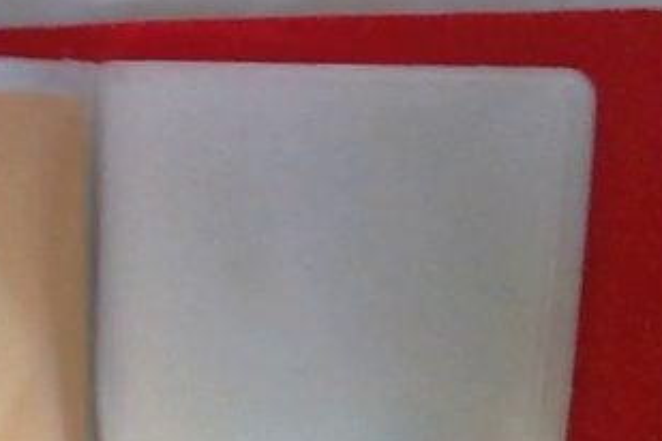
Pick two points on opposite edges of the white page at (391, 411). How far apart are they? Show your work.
Physical size ≈ 5.9 cm
Edge pixels: (99, 410), (564, 413)
Size in the image = √((564 − 99)² + (413 − 410)²) = 465 px
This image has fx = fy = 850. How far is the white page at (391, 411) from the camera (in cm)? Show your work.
Distance = focal length × physical size ÷ size in the image = 850 × 5.9 ÷ 465 = 10.8 cm
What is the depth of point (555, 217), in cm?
9.4
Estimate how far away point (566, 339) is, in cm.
9.5
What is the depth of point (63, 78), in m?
0.112
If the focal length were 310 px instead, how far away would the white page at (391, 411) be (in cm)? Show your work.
Distance = focal length × physical size ÷ size in the image = 310 × 5.9 ÷ 465 = 3.9 cm
